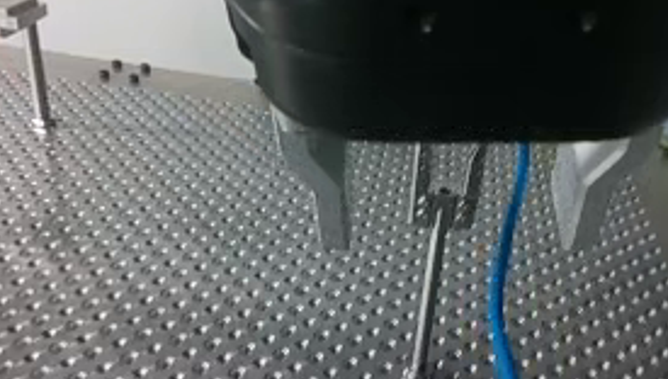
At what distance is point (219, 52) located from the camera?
1.253 m

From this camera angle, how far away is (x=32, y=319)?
0.444m

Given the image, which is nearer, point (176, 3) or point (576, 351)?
point (576, 351)

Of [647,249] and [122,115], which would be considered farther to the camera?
[122,115]

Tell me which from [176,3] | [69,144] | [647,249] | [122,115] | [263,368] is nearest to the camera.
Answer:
[263,368]

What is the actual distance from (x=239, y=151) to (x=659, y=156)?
1.307 ft

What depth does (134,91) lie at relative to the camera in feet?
2.418

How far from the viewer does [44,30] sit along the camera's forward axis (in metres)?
1.297

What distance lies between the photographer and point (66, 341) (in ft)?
1.407

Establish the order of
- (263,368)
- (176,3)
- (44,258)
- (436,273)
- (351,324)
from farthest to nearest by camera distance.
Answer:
(176,3)
(44,258)
(351,324)
(263,368)
(436,273)

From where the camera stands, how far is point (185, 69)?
127.9 cm

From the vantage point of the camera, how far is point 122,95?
2.374 ft

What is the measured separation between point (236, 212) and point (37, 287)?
14.6 cm

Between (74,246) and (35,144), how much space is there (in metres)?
0.158

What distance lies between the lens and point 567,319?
1.540 feet

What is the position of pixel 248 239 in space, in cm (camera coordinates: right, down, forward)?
(-6.0, 3.5, 52.9)

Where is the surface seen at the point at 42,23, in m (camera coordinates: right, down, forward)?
(-0.483, -0.277, 1.293)

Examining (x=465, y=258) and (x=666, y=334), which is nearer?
(x=666, y=334)

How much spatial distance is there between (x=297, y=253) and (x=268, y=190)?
0.292 ft

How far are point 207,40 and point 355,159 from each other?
685 millimetres

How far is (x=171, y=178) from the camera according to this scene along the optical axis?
595 mm

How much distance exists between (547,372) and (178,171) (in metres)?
0.332

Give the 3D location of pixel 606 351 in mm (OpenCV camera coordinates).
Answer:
(168, 100, 442)
